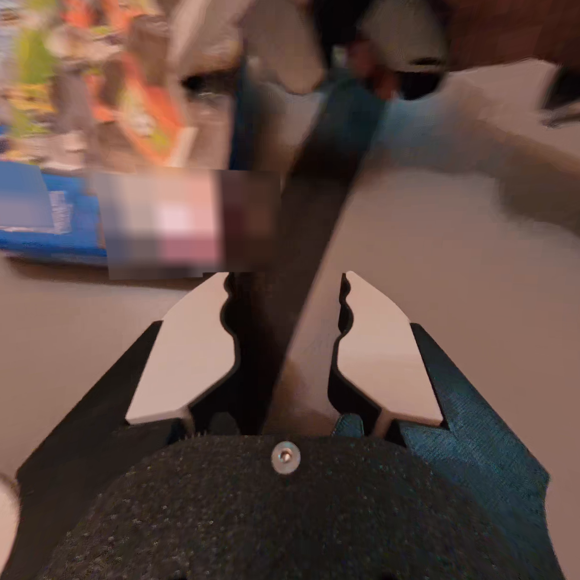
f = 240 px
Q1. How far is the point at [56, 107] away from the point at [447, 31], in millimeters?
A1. 200 millimeters.

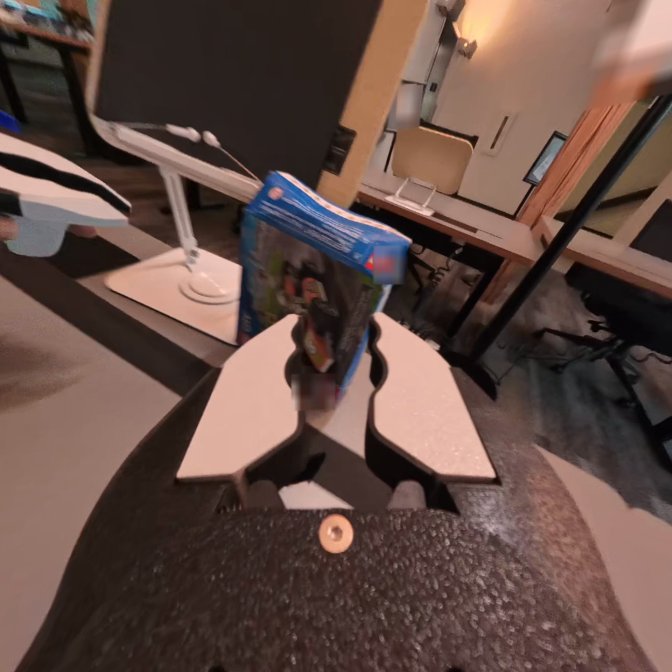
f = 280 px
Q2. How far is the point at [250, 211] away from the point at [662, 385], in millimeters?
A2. 3043 millimeters.

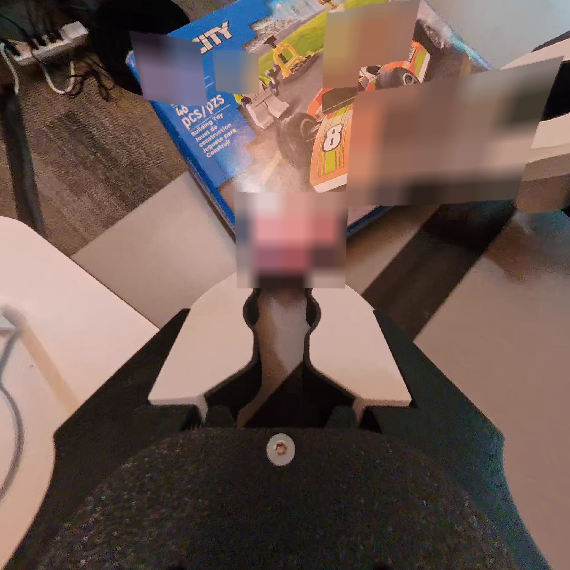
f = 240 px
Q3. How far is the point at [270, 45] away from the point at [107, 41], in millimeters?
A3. 1233 millimeters.

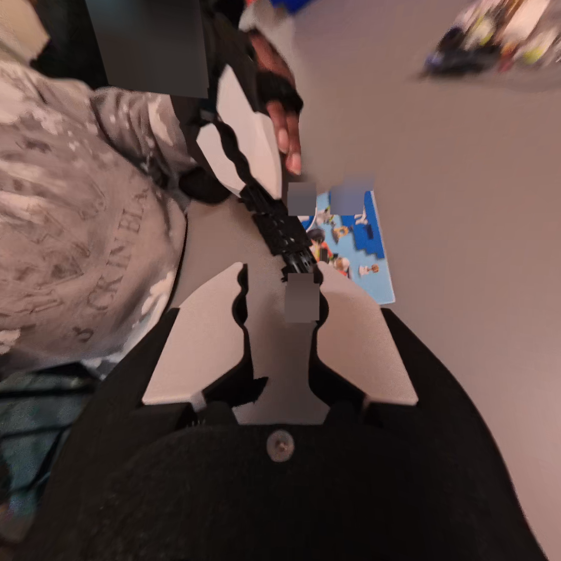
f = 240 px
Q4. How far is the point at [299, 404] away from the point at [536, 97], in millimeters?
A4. 320 millimeters.

